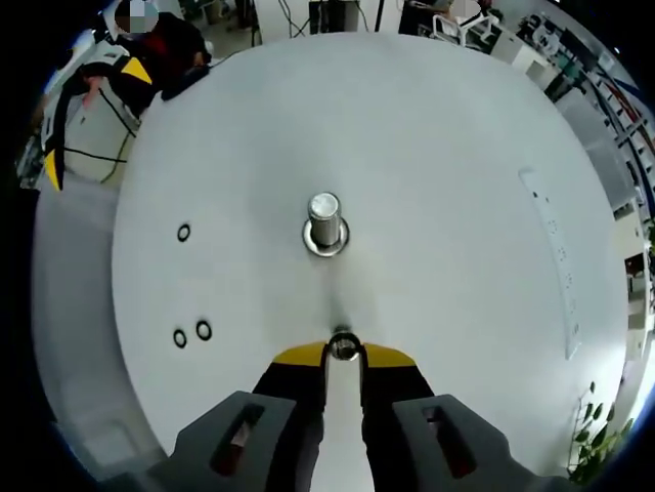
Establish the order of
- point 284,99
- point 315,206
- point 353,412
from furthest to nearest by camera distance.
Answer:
1. point 284,99
2. point 353,412
3. point 315,206

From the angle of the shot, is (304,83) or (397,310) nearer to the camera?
(397,310)

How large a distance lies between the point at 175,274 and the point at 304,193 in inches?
5.91

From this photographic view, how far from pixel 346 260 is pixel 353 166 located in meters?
0.092

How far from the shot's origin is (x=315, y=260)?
6.89 inches

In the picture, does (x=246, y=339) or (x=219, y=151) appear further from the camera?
(x=219, y=151)

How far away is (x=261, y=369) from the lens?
0.153m

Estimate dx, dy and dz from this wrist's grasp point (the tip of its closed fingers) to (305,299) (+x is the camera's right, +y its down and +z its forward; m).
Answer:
(-0.027, -0.023, 0.042)

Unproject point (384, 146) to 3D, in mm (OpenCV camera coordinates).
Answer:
(52, -109, 204)

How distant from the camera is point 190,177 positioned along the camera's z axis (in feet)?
0.646

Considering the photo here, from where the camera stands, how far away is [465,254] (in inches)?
6.94

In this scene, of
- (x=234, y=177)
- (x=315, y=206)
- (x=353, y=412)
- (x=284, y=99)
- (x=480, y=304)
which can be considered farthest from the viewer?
(x=284, y=99)

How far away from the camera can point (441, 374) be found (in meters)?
0.151

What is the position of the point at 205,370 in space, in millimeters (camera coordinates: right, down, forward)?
(-118, 108, 150)

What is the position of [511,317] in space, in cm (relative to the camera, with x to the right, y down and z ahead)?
(18.1, 6.8, 16.1)

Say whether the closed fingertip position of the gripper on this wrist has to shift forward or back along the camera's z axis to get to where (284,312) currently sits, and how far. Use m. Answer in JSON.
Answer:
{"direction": "forward", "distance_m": 0.040}

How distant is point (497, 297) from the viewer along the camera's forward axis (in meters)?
0.166

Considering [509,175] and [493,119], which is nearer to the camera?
[509,175]

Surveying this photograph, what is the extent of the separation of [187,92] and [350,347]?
46.1cm

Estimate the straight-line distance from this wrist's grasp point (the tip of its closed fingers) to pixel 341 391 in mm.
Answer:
56

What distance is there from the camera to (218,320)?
162mm

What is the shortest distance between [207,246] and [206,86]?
0.308 meters

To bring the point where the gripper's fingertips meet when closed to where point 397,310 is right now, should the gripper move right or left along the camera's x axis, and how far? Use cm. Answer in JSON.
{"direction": "right", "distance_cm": 4.6}

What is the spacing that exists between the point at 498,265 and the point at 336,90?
0.927 ft

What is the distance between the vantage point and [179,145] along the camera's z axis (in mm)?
212

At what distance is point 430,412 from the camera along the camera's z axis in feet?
0.166

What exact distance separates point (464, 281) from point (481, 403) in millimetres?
133
